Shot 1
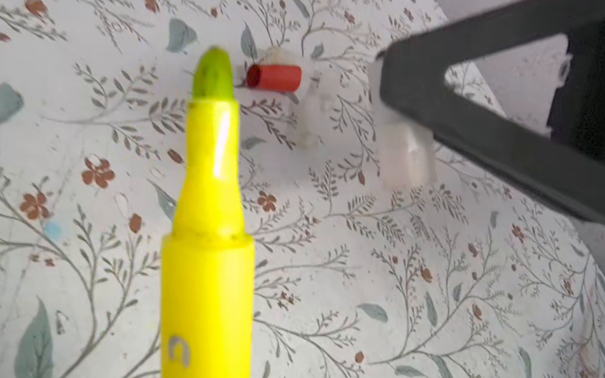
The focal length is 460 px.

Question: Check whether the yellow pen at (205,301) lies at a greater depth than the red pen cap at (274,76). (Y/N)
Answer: N

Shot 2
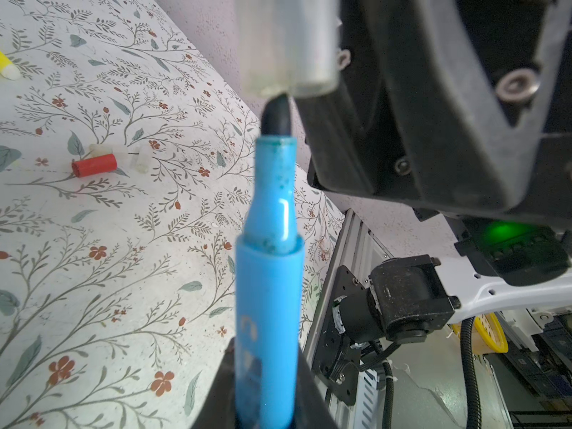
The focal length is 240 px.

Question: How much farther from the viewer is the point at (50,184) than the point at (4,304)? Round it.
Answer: 6 cm

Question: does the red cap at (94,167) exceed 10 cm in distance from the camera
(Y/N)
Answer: Y

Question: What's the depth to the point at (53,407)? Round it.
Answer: 15 cm

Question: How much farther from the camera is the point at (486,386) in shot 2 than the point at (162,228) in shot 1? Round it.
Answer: 41 cm

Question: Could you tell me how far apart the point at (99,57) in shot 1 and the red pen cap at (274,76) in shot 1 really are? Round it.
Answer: 12 cm

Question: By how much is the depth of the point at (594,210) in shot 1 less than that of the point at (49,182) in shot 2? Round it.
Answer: 8 cm

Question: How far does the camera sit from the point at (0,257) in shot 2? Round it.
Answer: 16 cm

